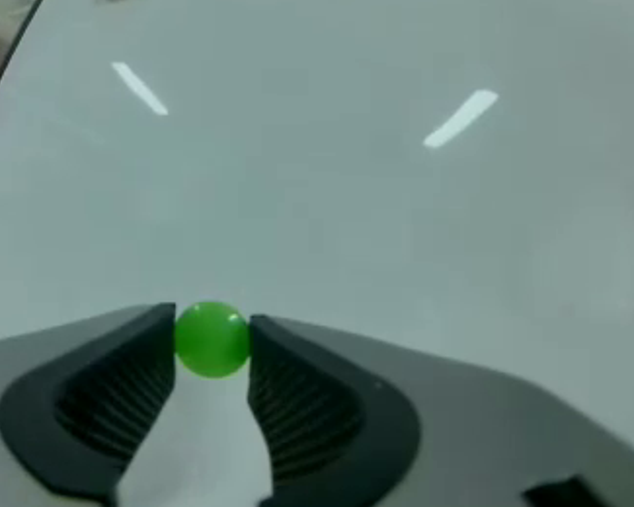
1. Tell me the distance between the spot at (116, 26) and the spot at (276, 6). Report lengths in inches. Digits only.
7.1
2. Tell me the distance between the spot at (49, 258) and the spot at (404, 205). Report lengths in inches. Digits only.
11.7
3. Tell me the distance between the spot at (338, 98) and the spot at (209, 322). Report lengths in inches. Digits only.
7.0
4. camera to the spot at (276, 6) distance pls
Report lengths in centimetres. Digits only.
20.2
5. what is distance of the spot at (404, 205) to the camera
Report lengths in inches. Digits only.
8.1
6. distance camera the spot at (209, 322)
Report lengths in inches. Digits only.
4.3
